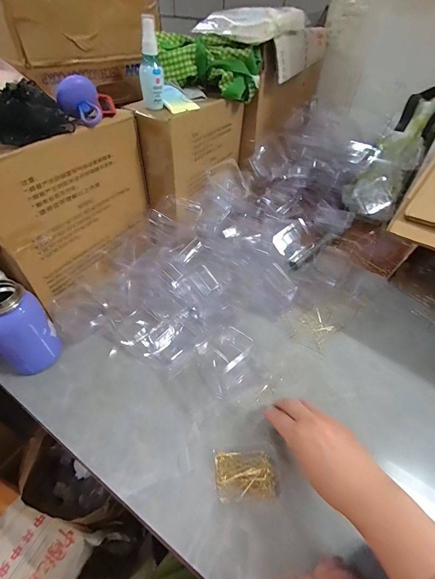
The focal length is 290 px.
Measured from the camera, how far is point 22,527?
521 millimetres

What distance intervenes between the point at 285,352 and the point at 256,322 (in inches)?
3.01

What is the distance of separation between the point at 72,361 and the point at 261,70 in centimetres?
68.4

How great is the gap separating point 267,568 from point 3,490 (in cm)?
57.0

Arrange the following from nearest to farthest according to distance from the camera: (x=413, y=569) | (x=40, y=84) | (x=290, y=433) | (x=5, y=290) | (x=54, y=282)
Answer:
(x=413, y=569) < (x=290, y=433) < (x=5, y=290) < (x=54, y=282) < (x=40, y=84)

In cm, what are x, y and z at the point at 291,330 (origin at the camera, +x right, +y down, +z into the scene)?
(13.5, 7.4, 52.0)

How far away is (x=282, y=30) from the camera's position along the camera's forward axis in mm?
582

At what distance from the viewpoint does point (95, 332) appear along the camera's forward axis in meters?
0.490

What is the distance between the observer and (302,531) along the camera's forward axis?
0.315m

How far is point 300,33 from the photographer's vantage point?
646mm

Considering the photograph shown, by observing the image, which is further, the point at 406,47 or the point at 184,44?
the point at 406,47

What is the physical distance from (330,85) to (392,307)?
69.9 centimetres

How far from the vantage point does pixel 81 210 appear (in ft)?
1.546

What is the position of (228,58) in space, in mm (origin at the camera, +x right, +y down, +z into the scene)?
(21, -449, 553)

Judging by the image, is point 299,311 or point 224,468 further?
point 299,311

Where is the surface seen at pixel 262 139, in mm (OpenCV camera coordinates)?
(112, -375, 713)

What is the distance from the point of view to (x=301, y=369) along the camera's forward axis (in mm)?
461

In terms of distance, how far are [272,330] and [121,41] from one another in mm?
702

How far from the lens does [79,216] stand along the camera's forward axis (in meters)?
0.472

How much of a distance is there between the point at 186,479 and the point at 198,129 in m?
0.576

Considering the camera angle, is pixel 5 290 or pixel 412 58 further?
pixel 412 58

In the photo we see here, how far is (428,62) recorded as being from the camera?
2.315 ft

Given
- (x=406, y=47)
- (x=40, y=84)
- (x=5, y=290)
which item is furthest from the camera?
(x=406, y=47)
